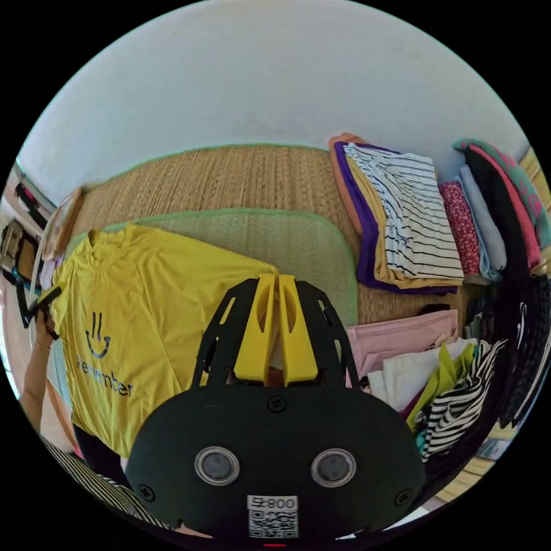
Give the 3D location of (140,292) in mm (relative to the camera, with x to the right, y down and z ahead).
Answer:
(-325, 31, 301)

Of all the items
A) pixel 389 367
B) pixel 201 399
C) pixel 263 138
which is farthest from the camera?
pixel 263 138

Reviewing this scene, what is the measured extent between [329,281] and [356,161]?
1.031 feet

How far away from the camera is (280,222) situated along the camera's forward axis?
354 mm

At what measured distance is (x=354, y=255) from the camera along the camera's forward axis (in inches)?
13.54

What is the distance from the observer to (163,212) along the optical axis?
14.11 inches

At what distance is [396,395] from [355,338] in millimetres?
132

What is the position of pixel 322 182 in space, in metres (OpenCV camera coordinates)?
(0.128, -0.274, 0.397)

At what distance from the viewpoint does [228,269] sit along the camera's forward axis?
315mm

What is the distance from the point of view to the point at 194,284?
0.310 metres

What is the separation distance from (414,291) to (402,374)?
22.3 centimetres

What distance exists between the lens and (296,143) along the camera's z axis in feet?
1.398

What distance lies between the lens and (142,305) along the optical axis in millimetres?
295

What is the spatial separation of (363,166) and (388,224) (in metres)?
0.173

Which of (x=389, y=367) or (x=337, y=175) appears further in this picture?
(x=337, y=175)

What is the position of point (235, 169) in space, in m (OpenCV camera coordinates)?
(-0.122, -0.321, 0.396)

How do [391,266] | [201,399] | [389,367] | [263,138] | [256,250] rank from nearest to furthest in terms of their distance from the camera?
[201,399] → [389,367] → [391,266] → [256,250] → [263,138]

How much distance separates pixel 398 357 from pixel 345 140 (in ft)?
1.844

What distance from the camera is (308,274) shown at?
325 millimetres

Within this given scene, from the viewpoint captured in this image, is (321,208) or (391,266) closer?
(391,266)

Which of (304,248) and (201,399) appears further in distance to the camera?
(304,248)

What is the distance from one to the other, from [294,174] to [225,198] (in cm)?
20.6

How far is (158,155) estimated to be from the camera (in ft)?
1.330
